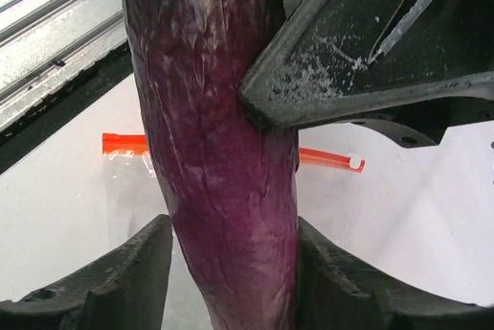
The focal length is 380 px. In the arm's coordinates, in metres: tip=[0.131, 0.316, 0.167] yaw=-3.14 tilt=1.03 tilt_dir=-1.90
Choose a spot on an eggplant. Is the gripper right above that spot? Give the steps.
Eggplant: at (203, 10)
Going straight down, the gripper lands at: (127, 211)
Gap right in the image ~ -0.039 m (as if seen from straight overhead; perspective puts the point's pixel right of the landing spot)
Gap up in the image ~ 0.051 m
Image right, in the arm's axes = (cos(yaw), sin(yaw)) = (cos(-3.14), sin(-3.14)) = (-1.000, -0.002)
Image up, in the arm's axes = (-sin(yaw), cos(yaw)) = (0.002, -1.000)
Move = gap right * image right + gap up * image up = -0.039 * (-1.000, -0.002) + 0.051 * (0.002, -1.000) = (0.039, -0.051) m
New position = tip + move = (0.131, 0.316) + (0.039, -0.051) = (0.170, 0.265) m
Distance to move = sqrt(0.039**2 + (-0.051)**2) = 0.064 m
Lined up (within 0.02 m)? 0.064 >= 0.02, so no
